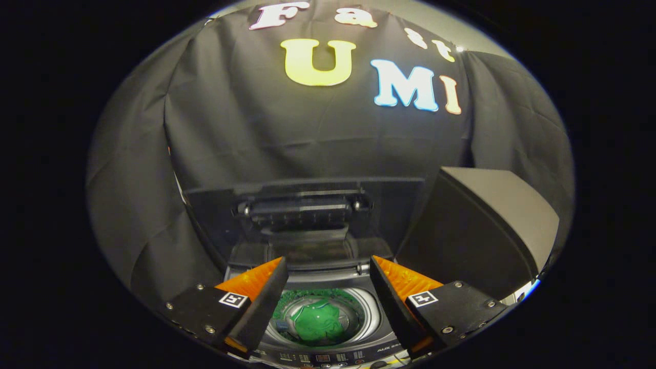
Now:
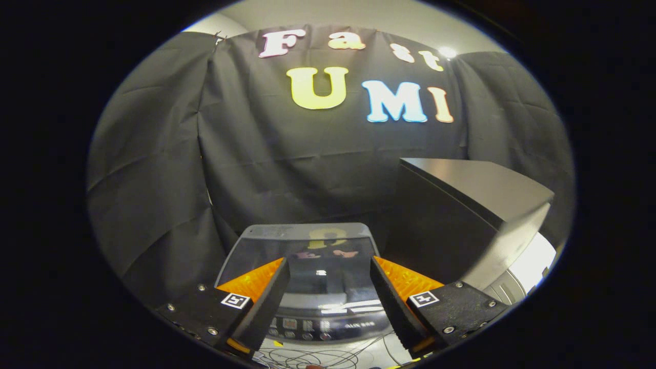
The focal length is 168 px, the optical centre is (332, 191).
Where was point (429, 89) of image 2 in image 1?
[441, 77]
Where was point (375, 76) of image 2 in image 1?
[386, 56]
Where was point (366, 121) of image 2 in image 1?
[372, 104]
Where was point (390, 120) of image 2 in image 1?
[399, 105]
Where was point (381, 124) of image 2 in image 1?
[389, 109]
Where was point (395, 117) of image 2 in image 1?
[406, 102]
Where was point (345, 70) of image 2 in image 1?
[352, 46]
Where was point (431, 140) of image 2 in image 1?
[440, 131]
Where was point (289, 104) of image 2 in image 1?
[280, 78]
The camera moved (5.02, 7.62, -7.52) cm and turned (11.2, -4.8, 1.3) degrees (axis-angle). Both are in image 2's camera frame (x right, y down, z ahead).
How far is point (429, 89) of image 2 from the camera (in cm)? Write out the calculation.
Match in image 1: (441, 77)
Lens distortion: too large to triangulate
Depth ≈ 72.4 cm
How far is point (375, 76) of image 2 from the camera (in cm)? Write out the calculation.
Match in image 1: (386, 56)
Lens distortion: too large to triangulate
Depth ≈ 69.0 cm
